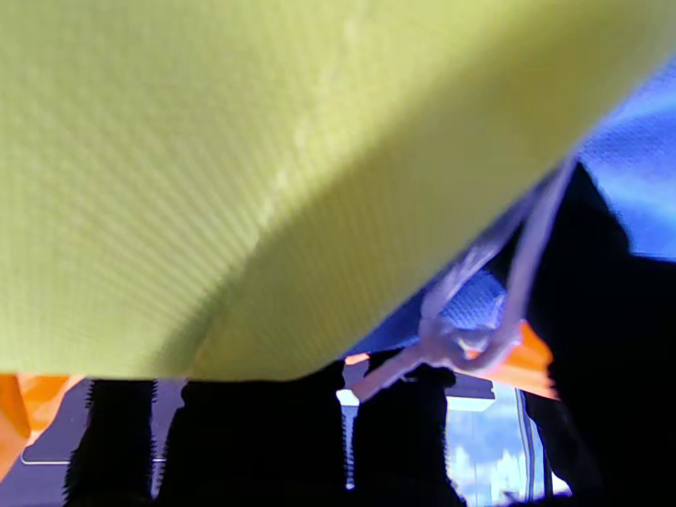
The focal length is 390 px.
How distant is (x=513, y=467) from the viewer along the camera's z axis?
3.036 feet

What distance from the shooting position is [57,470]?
0.435m

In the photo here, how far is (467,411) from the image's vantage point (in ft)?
2.873

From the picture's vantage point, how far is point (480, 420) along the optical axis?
896 millimetres

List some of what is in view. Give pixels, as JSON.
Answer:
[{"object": "knotted white cord", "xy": [456, 346]}]

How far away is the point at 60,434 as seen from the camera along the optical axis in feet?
1.453
